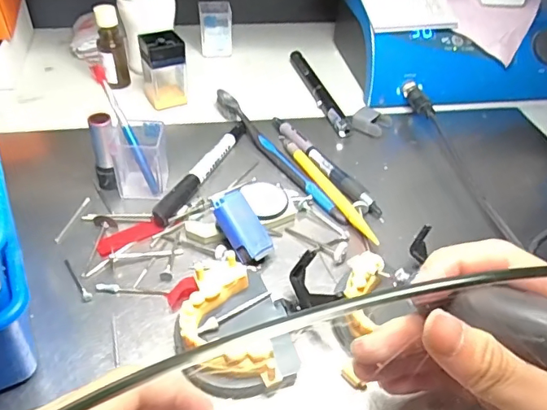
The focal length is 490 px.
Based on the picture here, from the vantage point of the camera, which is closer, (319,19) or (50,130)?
(50,130)

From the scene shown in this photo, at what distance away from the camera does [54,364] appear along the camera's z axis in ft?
0.88

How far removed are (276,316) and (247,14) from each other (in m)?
0.45

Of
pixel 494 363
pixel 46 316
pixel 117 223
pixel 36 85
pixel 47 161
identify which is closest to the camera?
pixel 494 363

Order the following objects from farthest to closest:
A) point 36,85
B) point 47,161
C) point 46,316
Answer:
point 36,85
point 47,161
point 46,316

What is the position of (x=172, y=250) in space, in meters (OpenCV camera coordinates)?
(-0.067, 0.030, 0.325)

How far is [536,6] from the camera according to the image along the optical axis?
0.49 m

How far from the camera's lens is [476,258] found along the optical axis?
20.1cm

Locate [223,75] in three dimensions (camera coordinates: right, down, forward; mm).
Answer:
(-54, -140, 529)

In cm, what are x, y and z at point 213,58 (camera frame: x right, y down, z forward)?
(-6.6, -16.3, 54.6)

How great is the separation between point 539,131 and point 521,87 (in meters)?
0.05

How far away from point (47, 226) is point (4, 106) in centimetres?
16.8

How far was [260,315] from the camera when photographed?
0.925 ft

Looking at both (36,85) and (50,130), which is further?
(36,85)

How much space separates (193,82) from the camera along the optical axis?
0.51m

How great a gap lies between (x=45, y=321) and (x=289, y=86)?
0.33m

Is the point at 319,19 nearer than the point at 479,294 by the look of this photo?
No

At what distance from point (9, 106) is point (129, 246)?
0.22 metres

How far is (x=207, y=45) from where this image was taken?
0.54 meters

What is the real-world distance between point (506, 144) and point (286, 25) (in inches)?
11.93

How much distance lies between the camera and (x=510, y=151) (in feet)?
1.46

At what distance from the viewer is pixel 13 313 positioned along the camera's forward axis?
0.21m

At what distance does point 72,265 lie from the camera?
318 millimetres
